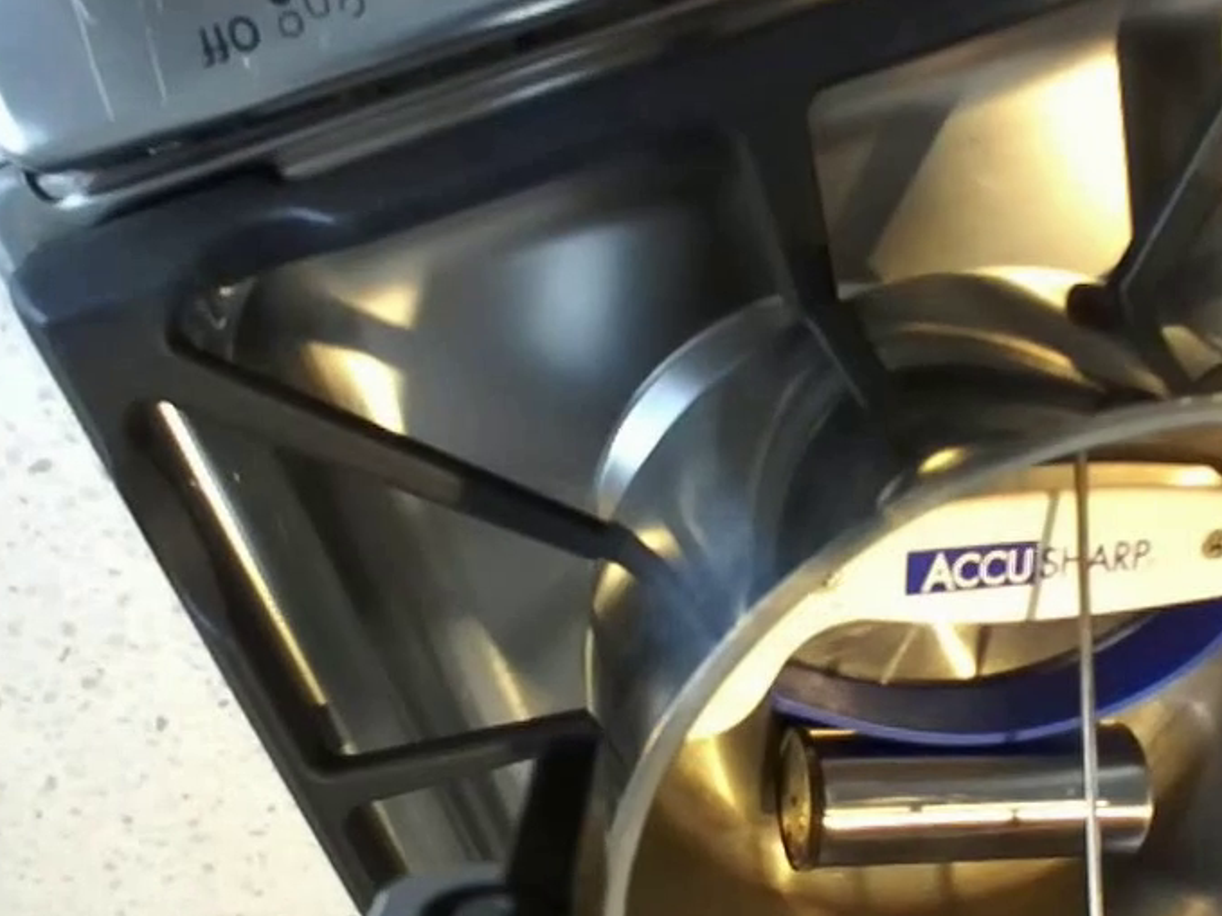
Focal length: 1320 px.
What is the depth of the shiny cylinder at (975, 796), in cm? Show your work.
True span ~ 8.5 cm
Opposite edges: (776, 798), (1150, 796)
Apparent span = sqrt((1150 - 776)**2 + (798 - 796)**2) = 374 px
Depth = focal length * true span / apparent span = 1320 * 8.5 / 374 = 30.0 cm
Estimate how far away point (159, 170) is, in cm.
25.4
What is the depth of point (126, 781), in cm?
34.2
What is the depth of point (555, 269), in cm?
29.3
